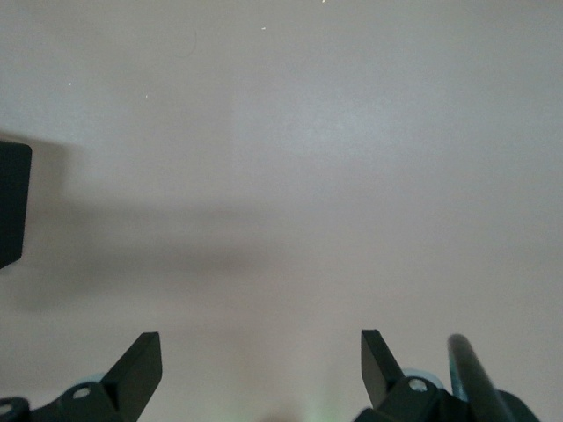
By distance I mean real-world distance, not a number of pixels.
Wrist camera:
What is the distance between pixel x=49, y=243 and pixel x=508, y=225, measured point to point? 88.9 centimeters
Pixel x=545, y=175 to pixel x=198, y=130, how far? 65.8 centimeters
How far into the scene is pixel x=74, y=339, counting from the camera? 68.3 centimeters
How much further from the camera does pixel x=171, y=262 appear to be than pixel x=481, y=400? 56.5 centimeters
